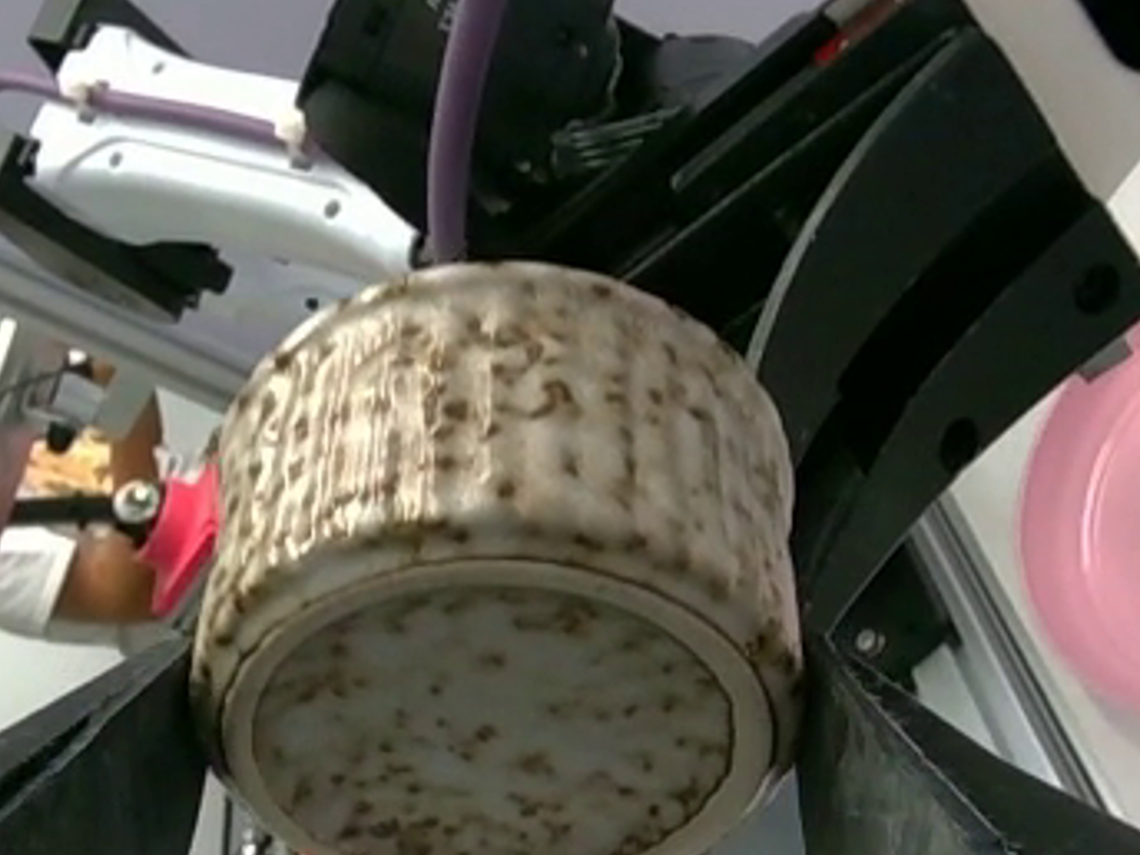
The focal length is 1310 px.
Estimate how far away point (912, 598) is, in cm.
59.7
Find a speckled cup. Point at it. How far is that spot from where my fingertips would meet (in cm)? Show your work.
Where the fingertips would meet: at (495, 666), depth ≈ 14.9 cm
Speckled cup: at (498, 657), depth ≈ 13.2 cm
Forward = object depth - fingertip depth = 13.2 - 14.9 = -1.7 cm
Right of the fingertips ≈ 0.1 cm
Down from the fingertips ≈ -0.3 cm
Distance = sqrt(forward^2 + right^2 + down^2) = sqrt((-1.7)^2 + 0.1^2 + (-0.3)^2) = 1.7 cm
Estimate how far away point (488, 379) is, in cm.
13.3
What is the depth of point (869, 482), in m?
0.192
